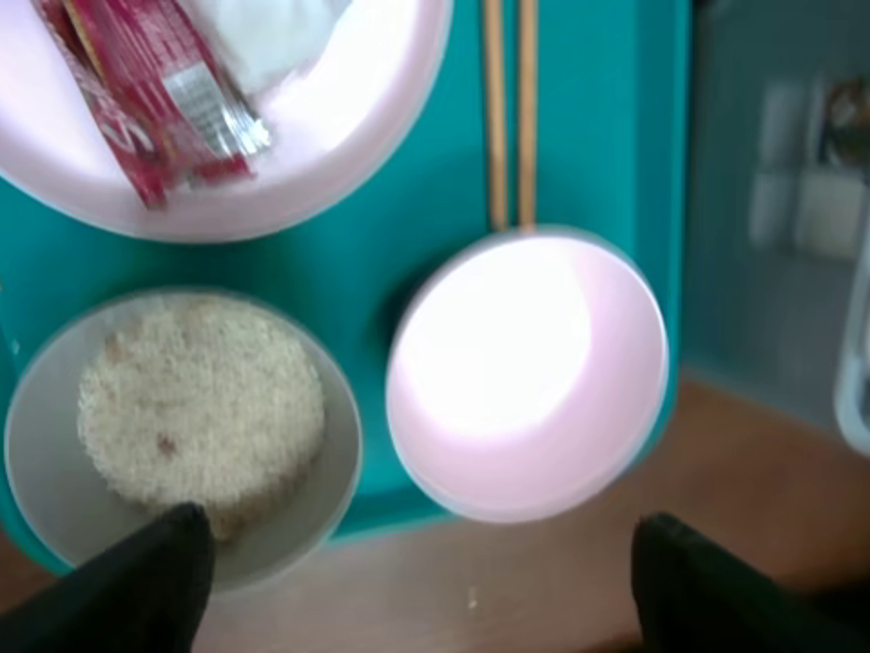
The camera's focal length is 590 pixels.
Query: Scanning the photo from its left edge to its right, does the centre come after or before the rice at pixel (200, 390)?
(A) before
(B) after
Result: B
Query: With y growing downward, would a filter keeping objects whose y is smaller than the y of the red sauce packet at pixel (180, 126) keep the rice?
(A) yes
(B) no
Result: B
Query: Does the rice come before or after the image centre in a left-to-right scan?
(A) before
(B) after
Result: A
Query: Moving the red sauce packet at pixel (180, 126) which way, left or right, would make it more off-centre in the picture?
(A) right
(B) left
Result: B
Query: In a NumPy image array indexed as img[row, col] with row 0 at the top, is the row index of the red sauce packet at pixel (180, 126) larger than that of the rice?
(A) no
(B) yes
Result: A
